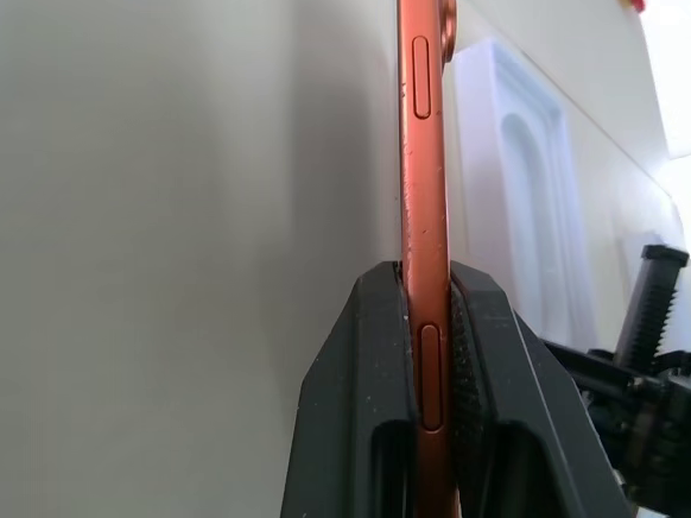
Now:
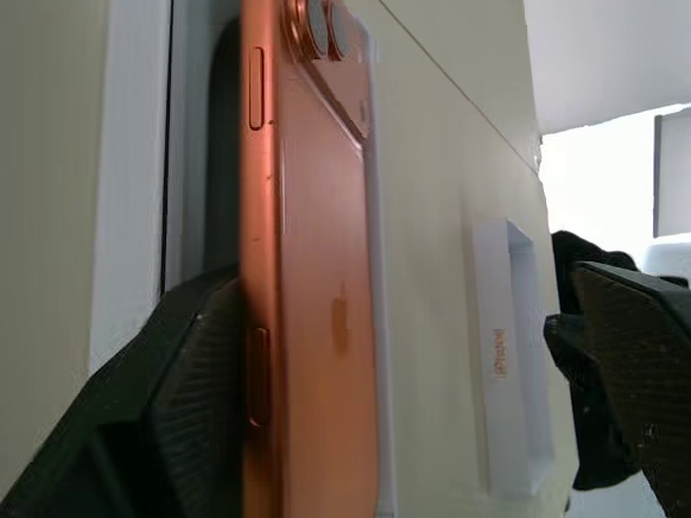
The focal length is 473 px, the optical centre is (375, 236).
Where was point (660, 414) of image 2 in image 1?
on the gripper
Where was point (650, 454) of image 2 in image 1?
on the gripper
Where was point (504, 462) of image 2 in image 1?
hidden
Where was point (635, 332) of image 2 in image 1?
on the gripper
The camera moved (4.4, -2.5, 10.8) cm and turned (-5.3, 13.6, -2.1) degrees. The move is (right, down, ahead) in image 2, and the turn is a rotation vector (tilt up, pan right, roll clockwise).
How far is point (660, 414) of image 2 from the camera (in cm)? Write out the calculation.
Same point in image 1: it moves with the camera, so can't triangulate
Depth by eye ≈ 7.0 cm
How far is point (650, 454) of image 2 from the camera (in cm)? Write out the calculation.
Same point in image 1: it moves with the camera, so can't triangulate
Depth by eye ≈ 7.4 cm
